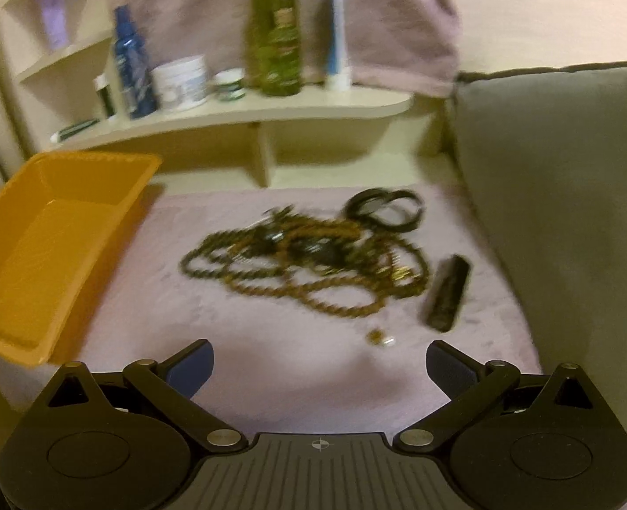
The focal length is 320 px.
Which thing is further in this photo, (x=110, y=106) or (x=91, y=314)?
(x=110, y=106)

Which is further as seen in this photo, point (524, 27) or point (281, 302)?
point (524, 27)

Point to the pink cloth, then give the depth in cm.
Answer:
(255, 382), 20.9 cm

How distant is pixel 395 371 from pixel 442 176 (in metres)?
0.279

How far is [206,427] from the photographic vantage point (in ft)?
0.198

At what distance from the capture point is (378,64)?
33.6 centimetres

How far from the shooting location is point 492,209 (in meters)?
0.277

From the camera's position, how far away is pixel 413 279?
26.5 centimetres

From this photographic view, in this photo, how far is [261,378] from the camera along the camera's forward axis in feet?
0.694

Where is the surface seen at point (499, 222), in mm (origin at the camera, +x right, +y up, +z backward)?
(172, 31, -267)

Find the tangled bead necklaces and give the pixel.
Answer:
(308, 259)

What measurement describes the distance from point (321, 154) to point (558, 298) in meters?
0.342

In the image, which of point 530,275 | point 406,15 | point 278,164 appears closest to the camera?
point 530,275

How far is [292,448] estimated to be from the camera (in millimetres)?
55

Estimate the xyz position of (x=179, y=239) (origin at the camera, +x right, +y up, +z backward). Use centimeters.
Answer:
(-13.8, 1.7, -31.9)

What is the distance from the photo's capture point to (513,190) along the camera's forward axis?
243mm

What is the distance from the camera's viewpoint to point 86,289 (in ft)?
0.804

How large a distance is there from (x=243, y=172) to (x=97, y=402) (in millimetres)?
388

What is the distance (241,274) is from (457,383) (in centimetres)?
20.8
